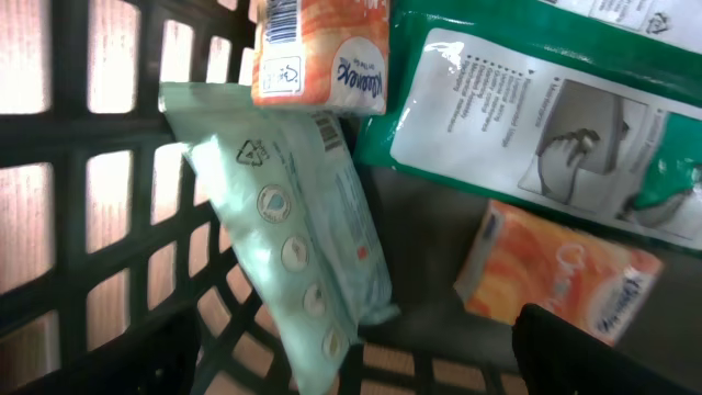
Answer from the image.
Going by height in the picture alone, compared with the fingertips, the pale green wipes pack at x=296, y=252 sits higher.
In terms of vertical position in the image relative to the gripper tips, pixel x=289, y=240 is further up.
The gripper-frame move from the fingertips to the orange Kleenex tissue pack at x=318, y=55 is 10 millimetres to the left, 63 millimetres up and 51 millimetres forward.
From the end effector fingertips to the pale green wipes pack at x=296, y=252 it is 39 millimetres.
